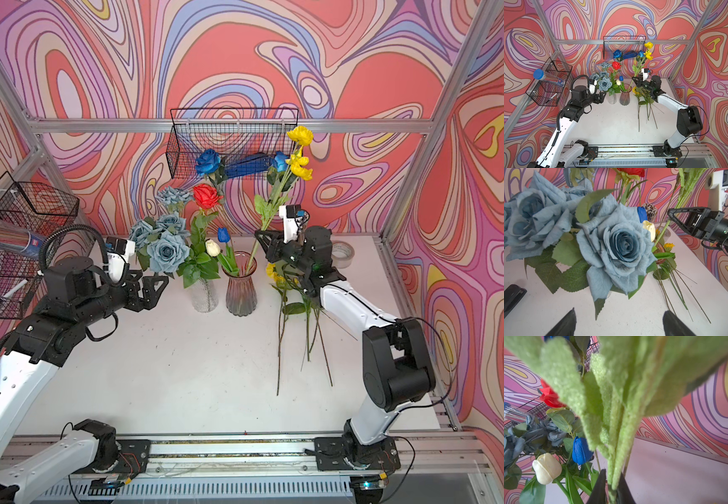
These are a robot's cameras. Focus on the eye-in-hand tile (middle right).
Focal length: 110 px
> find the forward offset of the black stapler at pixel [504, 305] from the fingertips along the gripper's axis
15 centimeters
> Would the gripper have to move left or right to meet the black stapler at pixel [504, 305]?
left
